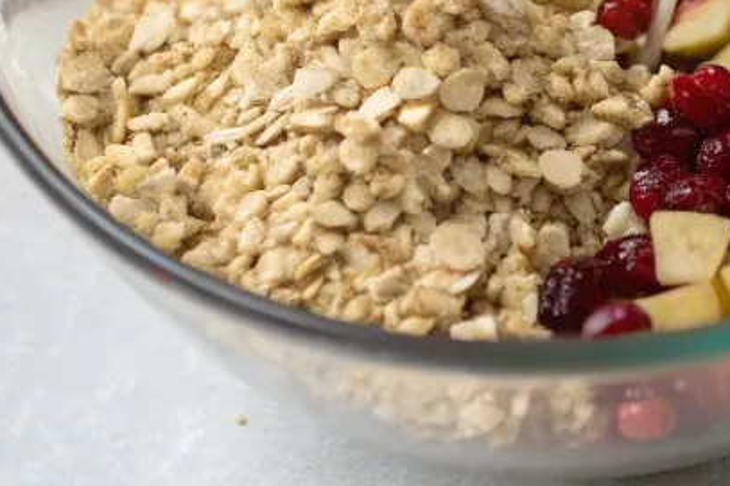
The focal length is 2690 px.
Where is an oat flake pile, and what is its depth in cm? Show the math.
Pixel: (361, 83)
Edges: (65, 61), (651, 115)
Size in the image = √((651 - 65)² + (115 - 61)²) = 588 px
Physical size ≈ 11.7 cm
Depth = focal length × physical size / size in the image = 2690 × 11.7 / 588 = 53.5 cm
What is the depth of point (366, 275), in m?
0.502
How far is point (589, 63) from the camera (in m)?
0.549
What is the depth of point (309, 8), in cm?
54.7
